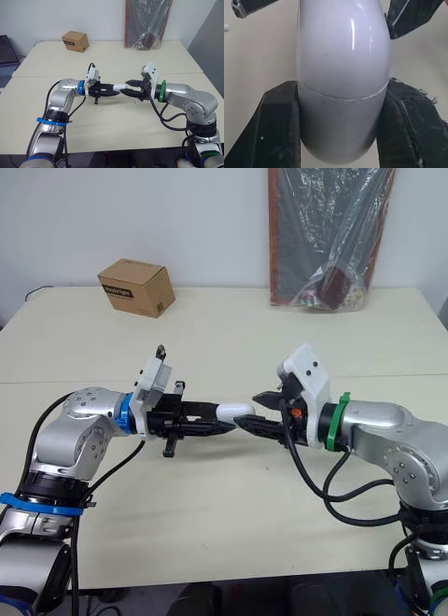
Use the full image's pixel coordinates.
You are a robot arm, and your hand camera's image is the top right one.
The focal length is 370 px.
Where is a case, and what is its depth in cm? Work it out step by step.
Pixel: (344, 42)
Endpoints: (296, 57), (389, 59)
Apparent size = √((389 − 296)² + (59 − 57)²) = 93 px
Physical size ≈ 2.0 cm
Depth = focal length × physical size ÷ apparent size = 370 × 2.0 ÷ 93 = 8.0 cm
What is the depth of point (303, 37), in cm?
8.0
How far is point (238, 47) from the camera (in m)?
0.362
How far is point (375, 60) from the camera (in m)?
0.076
